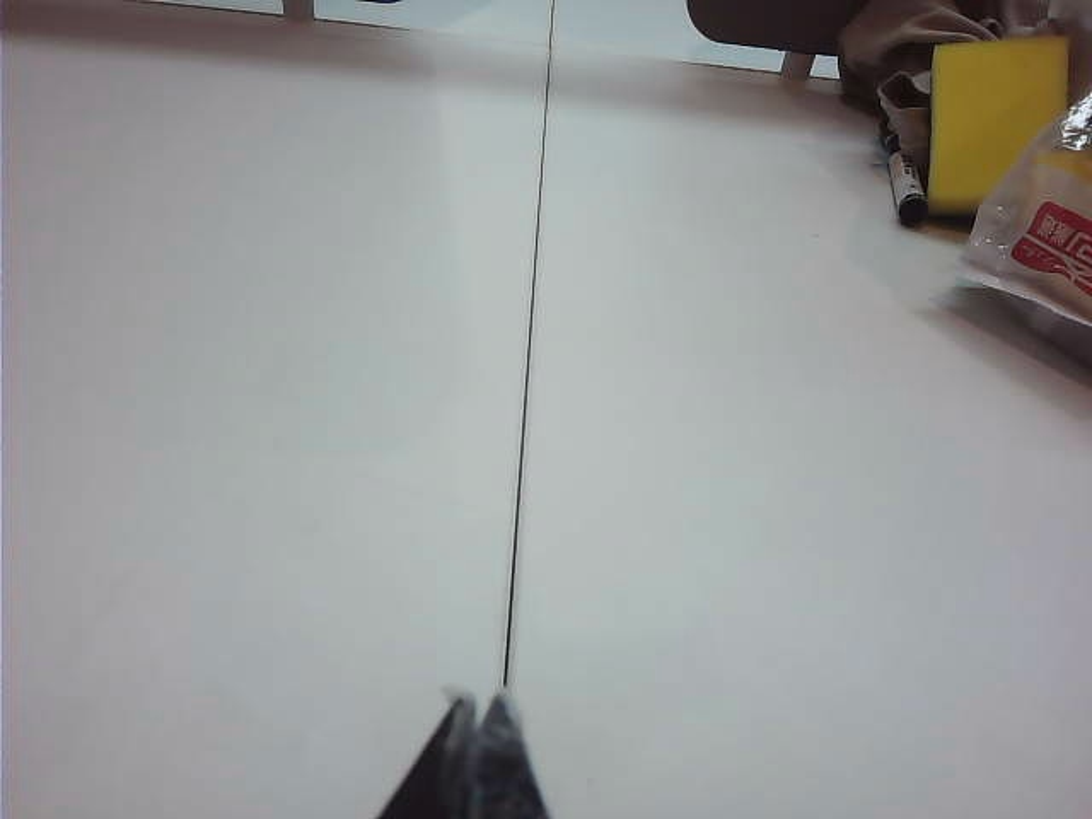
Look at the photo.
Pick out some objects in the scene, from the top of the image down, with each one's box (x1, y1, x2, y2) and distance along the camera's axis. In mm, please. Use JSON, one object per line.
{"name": "brown cloth", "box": [839, 0, 1049, 177], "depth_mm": 539}
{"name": "yellow sponge", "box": [928, 36, 1068, 215], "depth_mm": 441}
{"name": "clear plastic food package", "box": [966, 94, 1092, 333], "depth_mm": 353}
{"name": "black marker pen", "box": [880, 130, 928, 227], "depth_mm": 451}

